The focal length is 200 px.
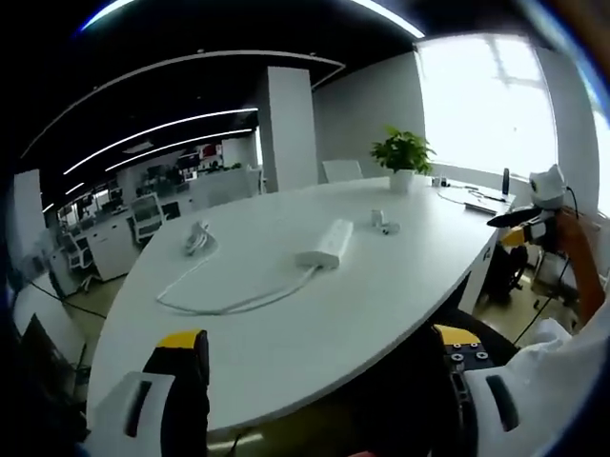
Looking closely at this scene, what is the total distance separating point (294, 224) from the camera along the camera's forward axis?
0.642 metres

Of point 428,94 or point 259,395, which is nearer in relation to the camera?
point 259,395

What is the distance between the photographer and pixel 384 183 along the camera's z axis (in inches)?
50.97

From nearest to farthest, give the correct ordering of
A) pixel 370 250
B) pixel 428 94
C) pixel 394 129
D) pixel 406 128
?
pixel 370 250, pixel 394 129, pixel 428 94, pixel 406 128

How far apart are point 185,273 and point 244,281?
0.168 m

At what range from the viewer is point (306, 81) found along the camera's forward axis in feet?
8.053

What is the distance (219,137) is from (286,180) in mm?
3224

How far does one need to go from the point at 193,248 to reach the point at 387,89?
2.979m

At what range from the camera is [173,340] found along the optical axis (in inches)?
3.03

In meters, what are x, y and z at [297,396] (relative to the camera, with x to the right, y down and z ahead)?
(-0.016, 0.159, 0.155)

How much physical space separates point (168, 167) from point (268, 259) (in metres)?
5.581

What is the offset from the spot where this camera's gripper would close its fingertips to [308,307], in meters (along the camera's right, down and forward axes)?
(-0.005, 0.054, 0.161)

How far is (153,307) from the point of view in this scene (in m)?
0.279

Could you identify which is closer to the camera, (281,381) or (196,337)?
(196,337)

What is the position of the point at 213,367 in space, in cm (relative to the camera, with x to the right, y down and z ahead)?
(-12.1, 15.7, 18.5)

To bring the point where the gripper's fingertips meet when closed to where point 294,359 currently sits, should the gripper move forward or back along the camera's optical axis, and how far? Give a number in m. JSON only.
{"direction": "forward", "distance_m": 0.077}

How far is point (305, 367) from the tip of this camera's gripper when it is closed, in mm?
115

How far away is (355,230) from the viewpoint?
0.546 metres

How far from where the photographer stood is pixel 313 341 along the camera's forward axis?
225 millimetres

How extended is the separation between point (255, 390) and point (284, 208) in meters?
0.749

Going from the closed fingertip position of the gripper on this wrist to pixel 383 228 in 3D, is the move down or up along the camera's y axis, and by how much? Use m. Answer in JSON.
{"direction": "up", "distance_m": 0.074}

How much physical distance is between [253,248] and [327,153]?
12.075 feet

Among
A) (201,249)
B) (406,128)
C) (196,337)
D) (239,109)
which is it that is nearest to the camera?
(196,337)

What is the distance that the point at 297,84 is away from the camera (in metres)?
2.420

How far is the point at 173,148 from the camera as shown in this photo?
401.5cm

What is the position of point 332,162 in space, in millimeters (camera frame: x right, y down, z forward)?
(159, -649, 1653)

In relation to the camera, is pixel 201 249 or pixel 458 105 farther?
pixel 458 105
